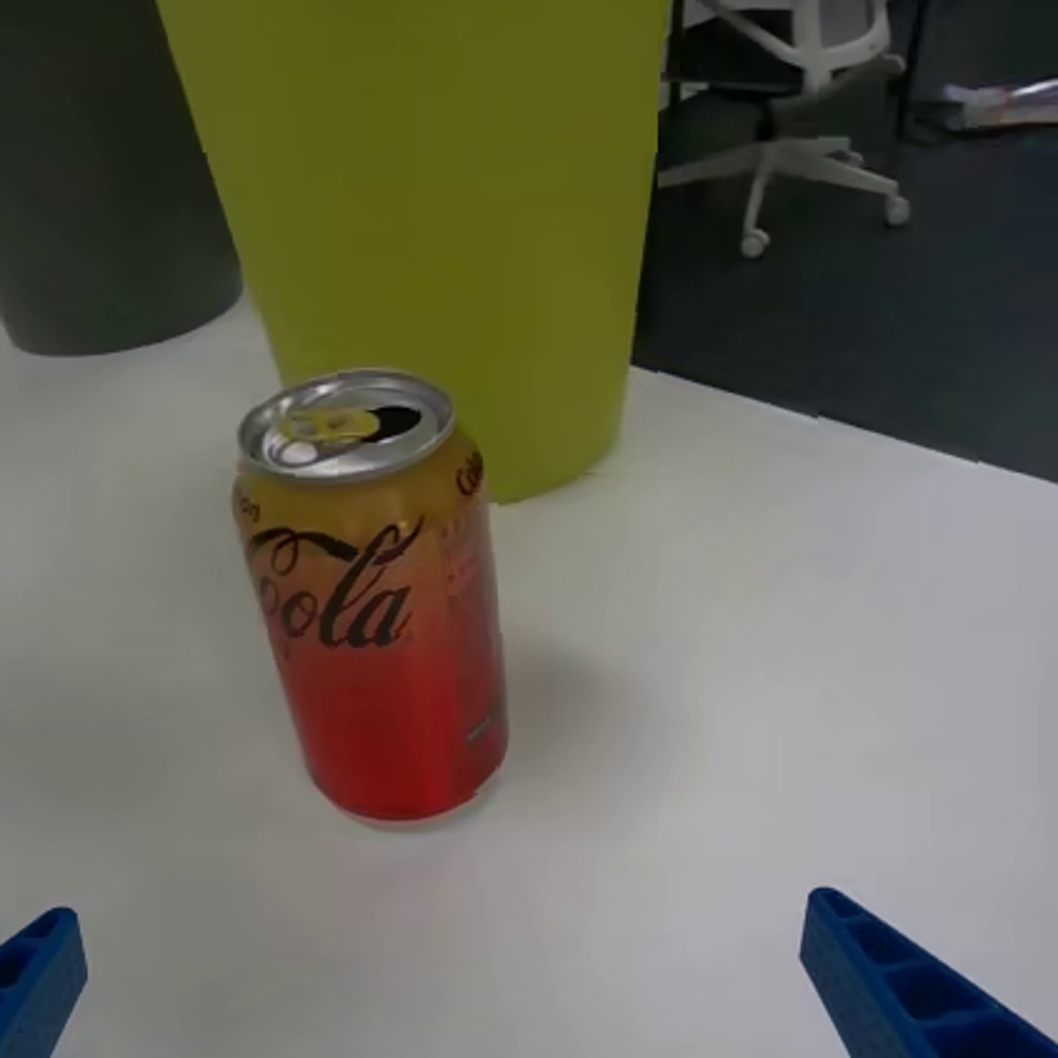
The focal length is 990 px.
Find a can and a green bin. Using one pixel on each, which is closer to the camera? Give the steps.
Can: at (376, 601), depth: about 24.4 cm
Green bin: at (421, 146), depth: about 32.9 cm
Comparison: 24.4 < 32.9
Closer: can
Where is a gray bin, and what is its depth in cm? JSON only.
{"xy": [33, 121], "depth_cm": 52.0}
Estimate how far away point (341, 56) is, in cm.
31.0
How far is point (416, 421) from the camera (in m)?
0.246
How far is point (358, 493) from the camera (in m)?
0.231
